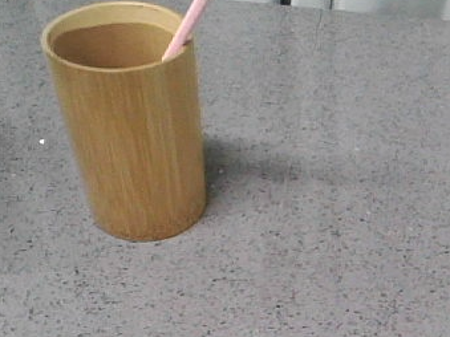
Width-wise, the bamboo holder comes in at 7.5cm.
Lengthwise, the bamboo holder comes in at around 14.7cm.
